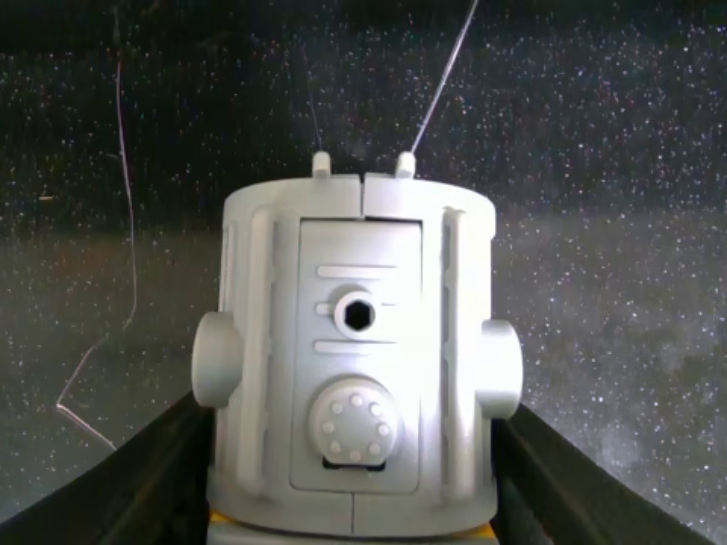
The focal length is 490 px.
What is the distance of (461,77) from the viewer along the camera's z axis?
0.474 ft

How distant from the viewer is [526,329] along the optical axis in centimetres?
13.5

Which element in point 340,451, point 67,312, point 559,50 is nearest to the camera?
point 340,451

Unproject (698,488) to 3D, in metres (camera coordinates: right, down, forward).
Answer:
(0.086, 0.056, 0.133)

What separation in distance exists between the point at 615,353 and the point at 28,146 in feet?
0.564

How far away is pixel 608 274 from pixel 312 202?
97 mm

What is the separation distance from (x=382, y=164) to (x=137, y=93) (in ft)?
0.241

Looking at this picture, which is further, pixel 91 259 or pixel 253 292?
pixel 91 259

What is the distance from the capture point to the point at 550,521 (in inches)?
2.47

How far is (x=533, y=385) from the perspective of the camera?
133 mm

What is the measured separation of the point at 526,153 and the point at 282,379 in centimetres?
10.3

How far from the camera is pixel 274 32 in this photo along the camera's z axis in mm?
142

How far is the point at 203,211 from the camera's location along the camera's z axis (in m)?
0.132

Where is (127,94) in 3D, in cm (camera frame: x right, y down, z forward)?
(-6.8, -5.1, 13.5)

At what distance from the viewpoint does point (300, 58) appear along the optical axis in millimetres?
141

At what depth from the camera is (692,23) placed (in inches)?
6.07

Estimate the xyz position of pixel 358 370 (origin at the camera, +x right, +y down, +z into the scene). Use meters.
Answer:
(-0.001, 0.015, 0.075)

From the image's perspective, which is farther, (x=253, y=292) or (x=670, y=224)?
(x=670, y=224)

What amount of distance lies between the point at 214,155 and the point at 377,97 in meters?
0.049

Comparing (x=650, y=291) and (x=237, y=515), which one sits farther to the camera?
(x=650, y=291)

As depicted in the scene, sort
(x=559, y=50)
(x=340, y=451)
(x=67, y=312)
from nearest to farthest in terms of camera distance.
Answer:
(x=340, y=451) < (x=67, y=312) < (x=559, y=50)

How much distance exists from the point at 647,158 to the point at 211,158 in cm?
12.4

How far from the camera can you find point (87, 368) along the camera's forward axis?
123 mm
